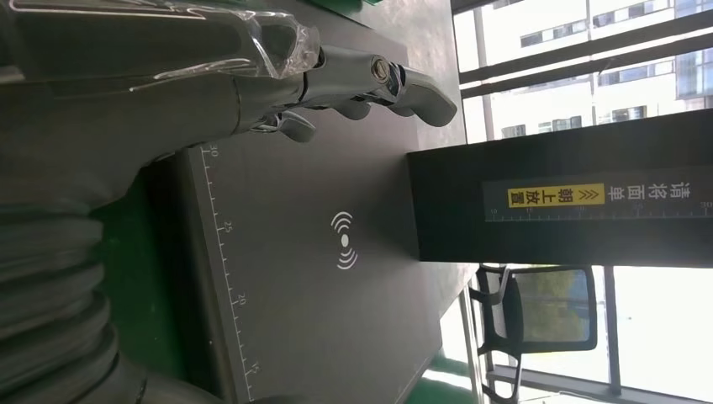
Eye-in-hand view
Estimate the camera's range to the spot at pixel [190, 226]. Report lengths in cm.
Approximately 20.2 centimeters.

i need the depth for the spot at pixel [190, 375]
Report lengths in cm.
Approximately 21.2 centimeters.

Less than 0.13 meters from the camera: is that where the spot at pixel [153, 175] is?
No.

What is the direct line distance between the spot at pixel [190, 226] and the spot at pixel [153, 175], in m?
Approximately 0.036 meters.

